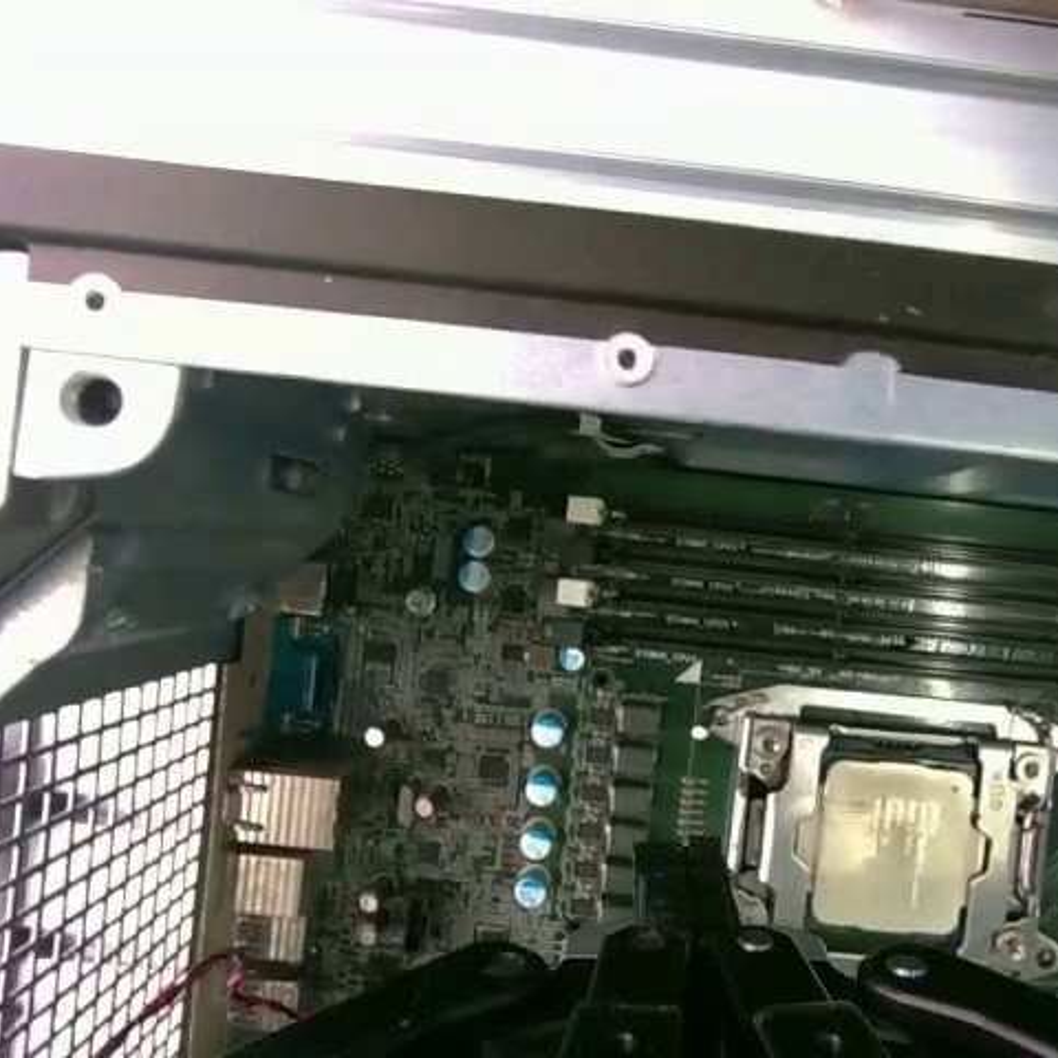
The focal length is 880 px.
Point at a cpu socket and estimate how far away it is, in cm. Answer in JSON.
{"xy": [889, 816], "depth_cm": 22.3}
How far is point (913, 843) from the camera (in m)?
0.223
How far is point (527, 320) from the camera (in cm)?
8.1
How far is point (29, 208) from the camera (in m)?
0.079
